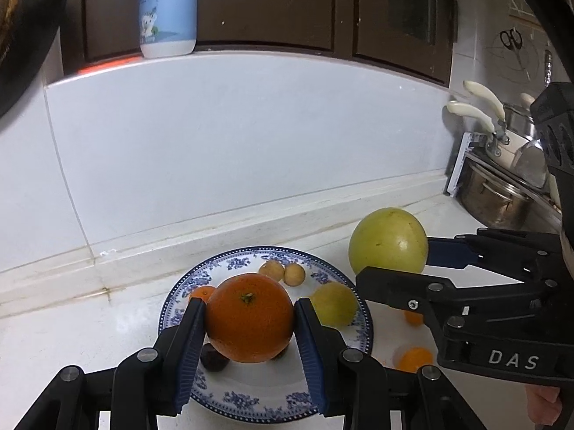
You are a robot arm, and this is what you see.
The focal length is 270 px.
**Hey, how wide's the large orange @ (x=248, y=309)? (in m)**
Approximately 0.04 m.

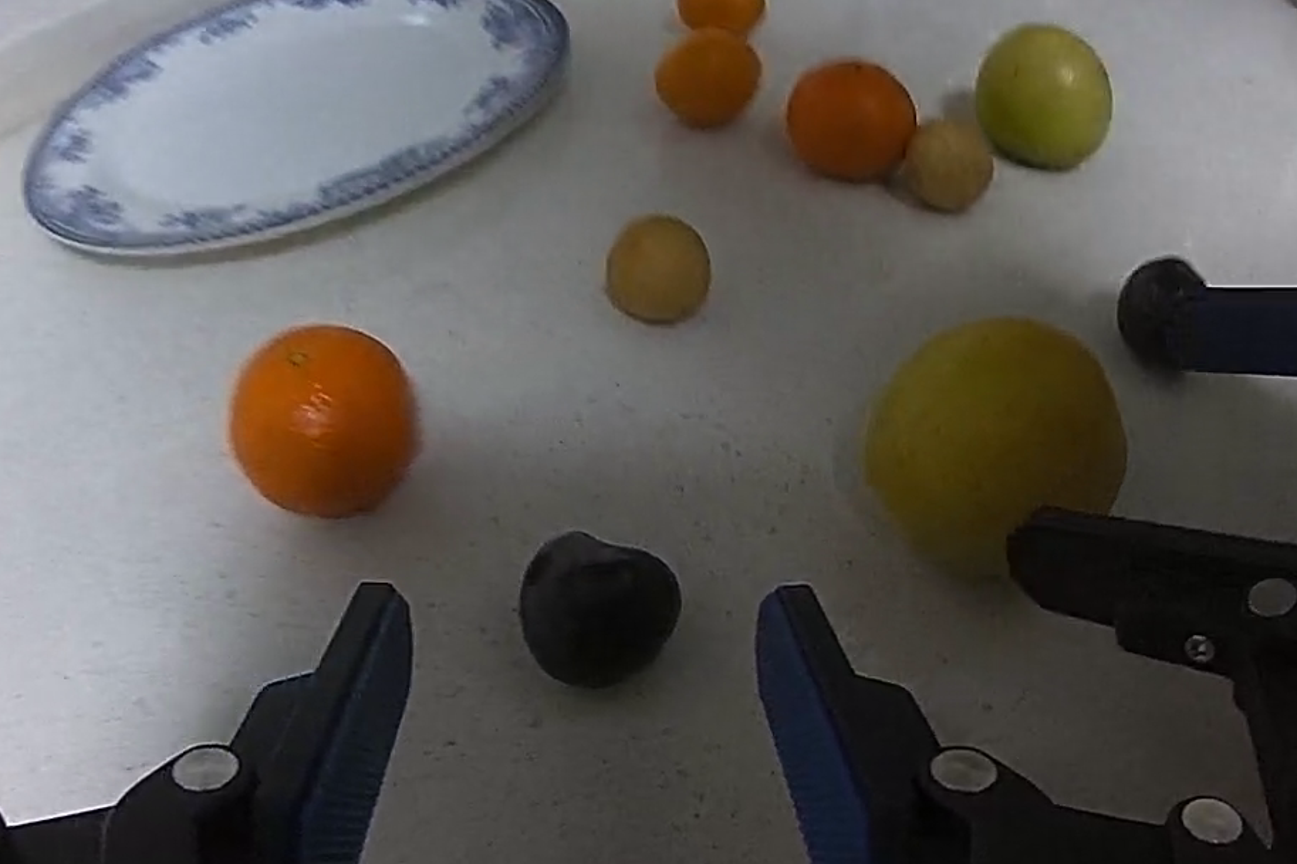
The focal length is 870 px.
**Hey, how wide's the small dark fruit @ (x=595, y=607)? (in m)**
Approximately 0.03 m.

